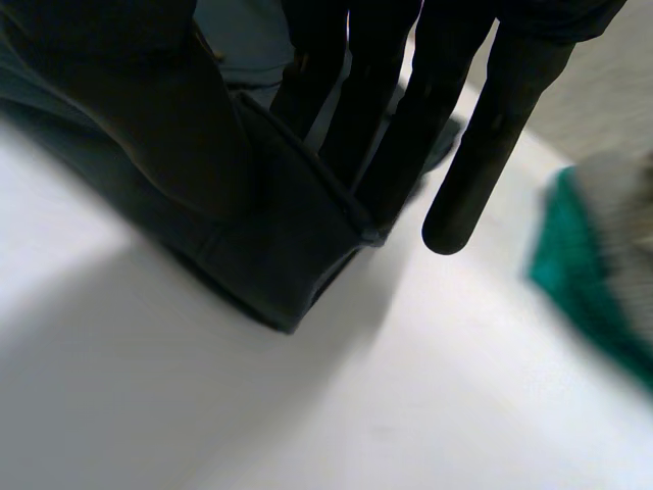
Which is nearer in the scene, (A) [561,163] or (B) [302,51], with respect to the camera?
(B) [302,51]

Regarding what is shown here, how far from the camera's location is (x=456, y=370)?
18.3 centimetres

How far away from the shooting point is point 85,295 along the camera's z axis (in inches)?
4.86

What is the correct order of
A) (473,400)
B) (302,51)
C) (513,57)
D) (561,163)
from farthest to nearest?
1. (561,163)
2. (473,400)
3. (302,51)
4. (513,57)

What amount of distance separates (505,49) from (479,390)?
0.470 feet

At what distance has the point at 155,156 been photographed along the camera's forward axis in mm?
74

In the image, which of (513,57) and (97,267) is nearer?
(513,57)

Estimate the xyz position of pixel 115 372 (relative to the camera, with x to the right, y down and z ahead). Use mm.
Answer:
(-59, 37, 114)

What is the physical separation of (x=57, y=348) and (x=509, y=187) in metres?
0.375

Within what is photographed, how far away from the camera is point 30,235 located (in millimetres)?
127

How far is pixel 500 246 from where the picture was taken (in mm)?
285

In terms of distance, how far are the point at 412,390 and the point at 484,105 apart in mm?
111

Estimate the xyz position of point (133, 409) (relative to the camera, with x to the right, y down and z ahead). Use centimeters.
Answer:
(-5.3, 4.7, 11.0)

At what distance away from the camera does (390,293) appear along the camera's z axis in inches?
7.66

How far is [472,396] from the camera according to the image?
0.582ft

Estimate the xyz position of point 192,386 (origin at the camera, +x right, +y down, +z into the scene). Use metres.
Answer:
(-0.040, 0.044, 0.122)

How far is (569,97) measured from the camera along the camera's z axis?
1.869 ft

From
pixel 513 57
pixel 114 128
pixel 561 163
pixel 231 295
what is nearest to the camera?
pixel 114 128

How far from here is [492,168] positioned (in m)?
0.119

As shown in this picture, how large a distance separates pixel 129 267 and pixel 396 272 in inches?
4.97

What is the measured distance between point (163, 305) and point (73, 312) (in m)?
0.026

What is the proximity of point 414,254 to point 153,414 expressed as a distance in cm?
15.7

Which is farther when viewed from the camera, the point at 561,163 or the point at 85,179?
the point at 561,163
